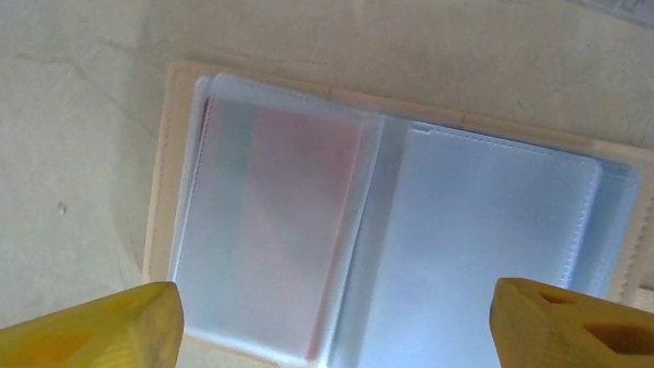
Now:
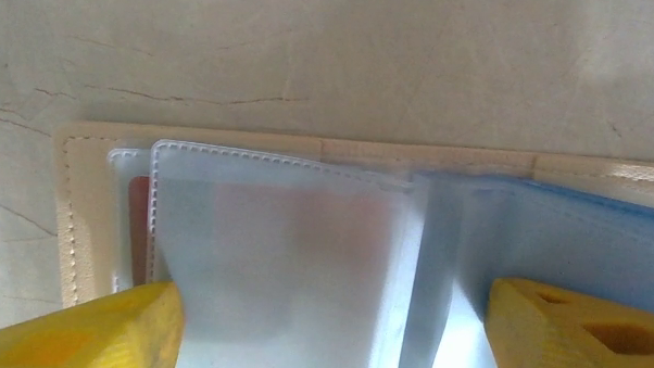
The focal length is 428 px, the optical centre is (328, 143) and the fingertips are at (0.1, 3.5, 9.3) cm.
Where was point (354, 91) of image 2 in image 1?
[354, 60]
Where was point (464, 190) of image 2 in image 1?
[407, 124]
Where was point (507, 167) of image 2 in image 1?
[446, 120]
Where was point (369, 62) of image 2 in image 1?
[366, 43]
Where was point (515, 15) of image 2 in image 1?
[460, 23]
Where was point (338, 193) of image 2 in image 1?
[329, 120]
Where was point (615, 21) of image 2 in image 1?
[523, 33]
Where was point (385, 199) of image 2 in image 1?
[357, 126]
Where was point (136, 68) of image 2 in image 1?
[225, 33]
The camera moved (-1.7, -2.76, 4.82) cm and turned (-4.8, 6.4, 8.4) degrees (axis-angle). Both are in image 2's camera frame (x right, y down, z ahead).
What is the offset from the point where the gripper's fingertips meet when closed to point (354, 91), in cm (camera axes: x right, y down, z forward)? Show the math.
Same point in image 1: (354, 60)
Lens distortion: small
With the camera's turn undone = (354, 60) rotated by (4.8, -6.4, -8.4) degrees = (291, 23)
Shift in y = 23 − 91 = -68 px
Pixels from centre = 23 − 143 = -120 px
Depth = (focal length × move down − pixels from centre × move ahead) ÷ shift = (428 × (-2.76) − (-120) × 4.82) ÷ (-68) = (-1181.28 − (-578.4)) ÷ (-68) = -602.88 ÷ (-68) = 8.9 cm
Right of the camera = (x − centre x) × depth ÷ focal length = (354 − 328) × 8.9 ÷ 428 = 0.5 cm
Down from the camera = (y − centre y) × depth ÷ focal length = (91 − 143) × 8.9 ÷ 428 = -1.1 cm
From the fingertips = (right, down, depth) − fingertips = (0.5, -1.1, 8.9) − (0.1, 3.5, 9.3) = (0.4, -4.6, -0.4) cm
Would closing now pinch that exact spot? no
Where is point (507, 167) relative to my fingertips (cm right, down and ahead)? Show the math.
Same point in image 1: (446, 120)
Lens distortion: small
With the camera's turn undone = (446, 120) rotated by (4.8, -6.4, -8.4) degrees = (390, 71)
Shift in x = 390 − 507 = -117 px
Pixels from centre = 390 − 328 = 62 px
Depth = (focal length × move right − pixels from centre × move ahead) ÷ shift = (428 × (-1.7) − 62 × 4.82) ÷ (-117) = (-727.6 − 298.84) ÷ (-117) = -1026.44 ÷ (-117) = 8.8 cm
Right of the camera = (x − centre x) × depth ÷ focal length = (507 − 328) × 8.8 ÷ 428 = 3.7 cm
Down from the camera = (y − centre y) × depth ÷ focal length = (167 − 143) × 8.8 ÷ 428 = 0.5 cm
From the fingertips = (right, down, depth) − fingertips = (3.7, 0.5, 8.8) − (0.1, 3.5, 9.3) = (3.6, -3.0, -0.5) cm
Would closing now pinch that exact spot? no
